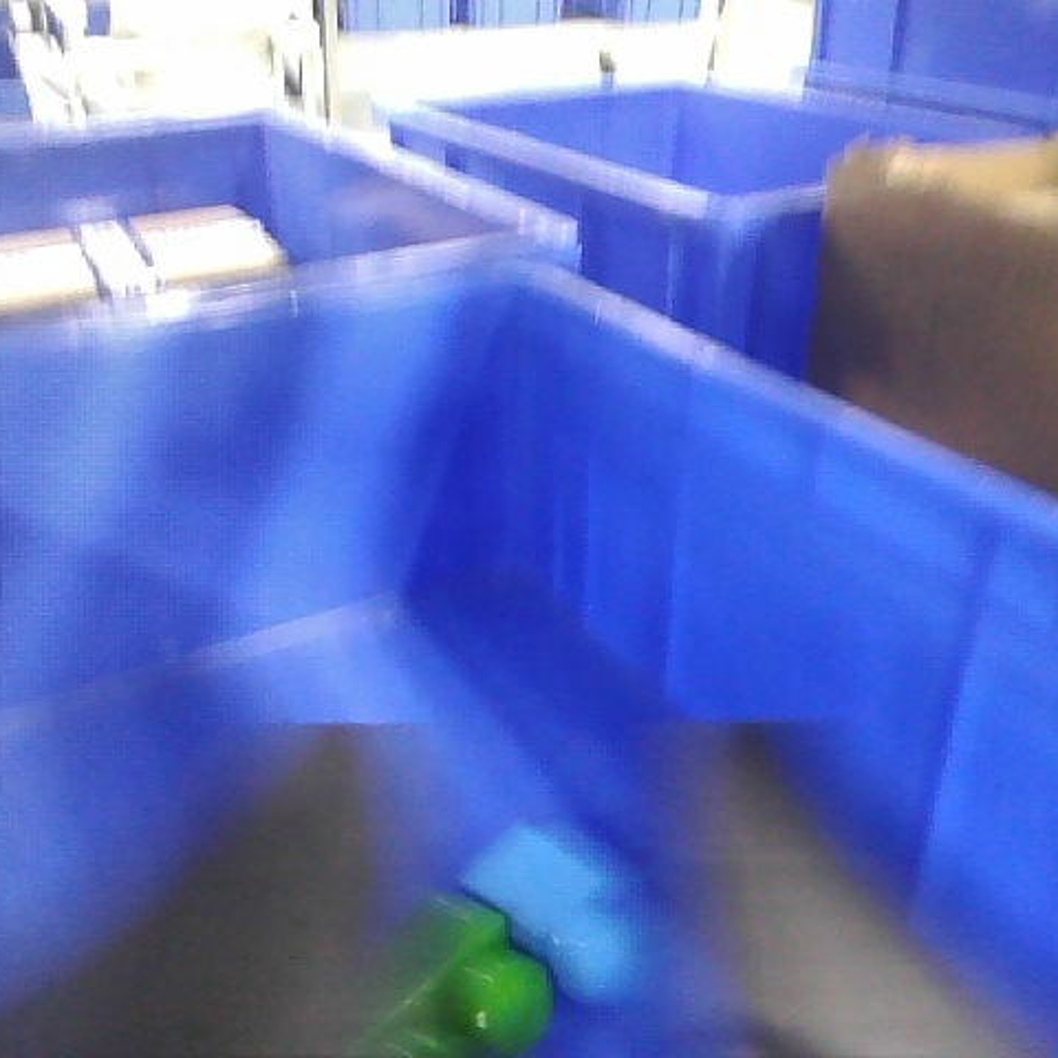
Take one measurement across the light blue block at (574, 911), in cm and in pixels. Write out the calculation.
Real span: about 6.4 cm
Opposite edges: (500, 833), (637, 977)
Span in pixels = sqrt((637 - 500)^2 + (977 - 833)^2) = 199 px
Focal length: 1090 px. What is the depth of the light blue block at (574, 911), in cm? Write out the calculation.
Distance from the camera = focal length * real span / span in pixels = 1090 * 6.4 / 199 = 35.1 cm
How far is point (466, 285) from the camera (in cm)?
49.1
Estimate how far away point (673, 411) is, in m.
0.42
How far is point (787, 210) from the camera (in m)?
0.61
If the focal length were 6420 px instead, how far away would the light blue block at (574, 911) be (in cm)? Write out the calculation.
Distance from the camera = focal length * real span / span in pixels = 6420 * 6.4 / 199 = 206.5 cm
